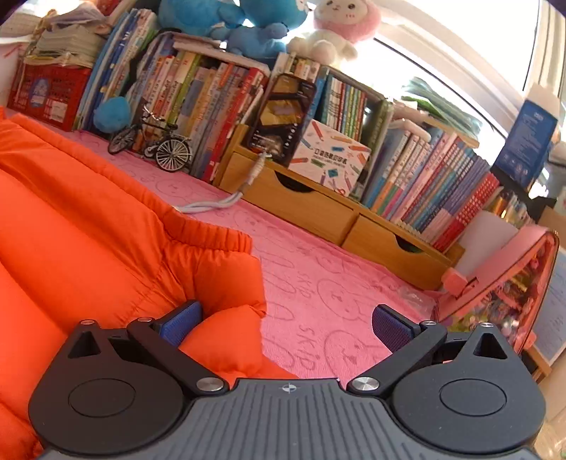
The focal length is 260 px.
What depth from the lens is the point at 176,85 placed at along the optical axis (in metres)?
0.404

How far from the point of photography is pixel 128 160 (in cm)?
38.4

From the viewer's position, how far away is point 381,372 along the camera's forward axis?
60 millimetres

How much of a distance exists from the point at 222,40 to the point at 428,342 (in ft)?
1.808

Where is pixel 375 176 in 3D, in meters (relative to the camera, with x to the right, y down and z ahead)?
(0.161, -0.125, 0.461)

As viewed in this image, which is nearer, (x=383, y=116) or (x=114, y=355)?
(x=114, y=355)

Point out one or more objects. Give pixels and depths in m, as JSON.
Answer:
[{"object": "pink patterned cloth", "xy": [318, 283], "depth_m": 0.325}, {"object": "pink-and-white plush", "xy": [336, 32], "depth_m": 0.408}]

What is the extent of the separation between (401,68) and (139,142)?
0.624 meters

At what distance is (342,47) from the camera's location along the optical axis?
415mm

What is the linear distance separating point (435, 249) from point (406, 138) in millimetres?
230

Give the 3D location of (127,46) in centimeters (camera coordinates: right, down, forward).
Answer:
(-31.7, -38.7, 33.5)

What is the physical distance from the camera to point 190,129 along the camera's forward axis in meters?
0.447

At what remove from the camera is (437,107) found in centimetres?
44.6

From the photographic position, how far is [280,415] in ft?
0.153

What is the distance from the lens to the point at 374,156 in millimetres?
459

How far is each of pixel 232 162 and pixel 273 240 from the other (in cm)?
15.9

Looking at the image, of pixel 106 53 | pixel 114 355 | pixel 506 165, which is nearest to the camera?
pixel 114 355

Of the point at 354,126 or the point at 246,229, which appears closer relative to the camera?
the point at 246,229
